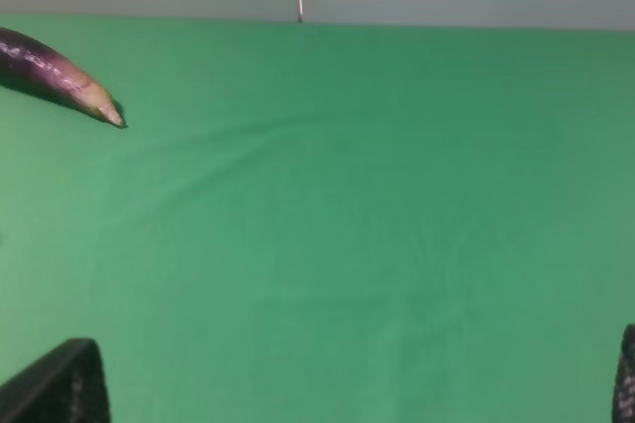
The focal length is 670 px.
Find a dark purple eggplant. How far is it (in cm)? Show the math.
Pixel: (17, 60)
Edge pixels: (45, 96), (61, 54)
Size in the image = sqrt((61 - 45)^2 + (96 - 54)^2) = 45 px
Actual size ≈ 3.8 cm
Distance = focal length * actual size / size in the image = 670 * 3.8 / 45 = 56.6 cm
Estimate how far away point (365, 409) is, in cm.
38.7
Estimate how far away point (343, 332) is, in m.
0.42
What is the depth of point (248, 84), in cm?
60.7
